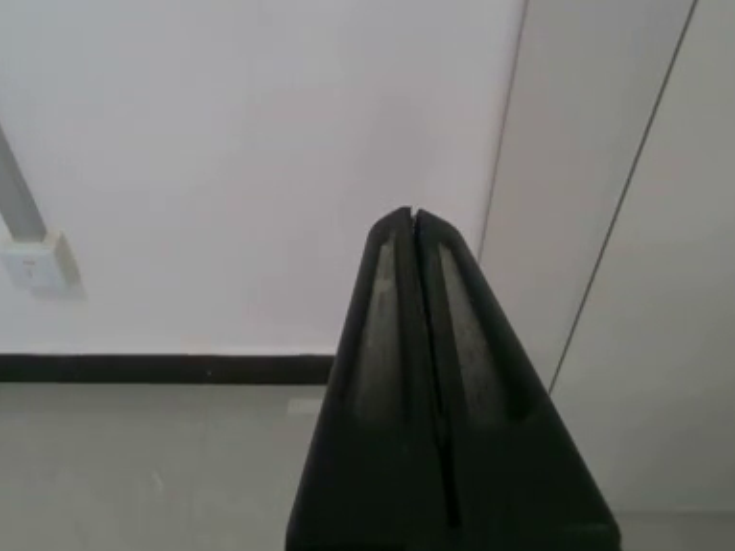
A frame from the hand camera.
Query: In this picture, how far from the camera is pixel column 248, row 386?
A: 281 cm
B: 110 cm
C: 69 cm
D: 176 cm
Result: B: 110 cm
Query: In this picture, how far from the camera is pixel column 640, row 450?
A: 71 cm
B: 39 cm
C: 21 cm
Result: A: 71 cm
Query: What is the distance between the camera and pixel column 237, row 342?
A: 54 cm
B: 104 cm
Result: B: 104 cm
Query: How far does the camera sit from pixel column 549, row 118?
A: 58 cm
B: 36 cm
C: 149 cm
D: 93 cm
Result: A: 58 cm
Query: how far away is pixel column 158, row 509 from the camera in this shot
A: 61 cm
B: 24 cm
C: 97 cm
D: 38 cm
Result: C: 97 cm
